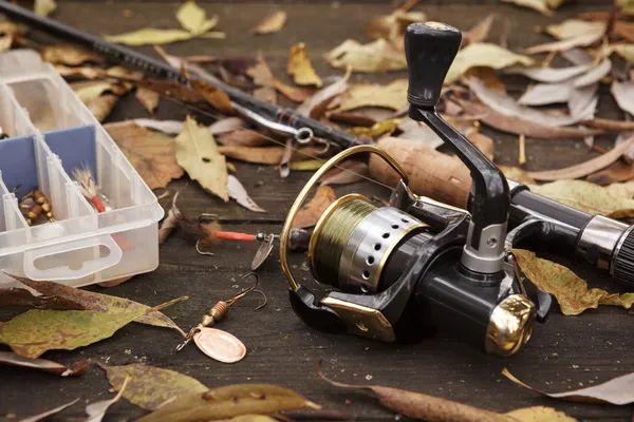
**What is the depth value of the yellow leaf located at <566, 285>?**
21.6 in, roughly.

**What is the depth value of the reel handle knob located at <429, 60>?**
19.1 in, roughly.

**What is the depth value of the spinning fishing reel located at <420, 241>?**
20.0 in, roughly.

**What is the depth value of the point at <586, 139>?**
27.3 in, roughly.

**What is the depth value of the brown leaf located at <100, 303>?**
20.9 in, roughly.

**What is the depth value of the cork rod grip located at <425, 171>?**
23.8 in, roughly.

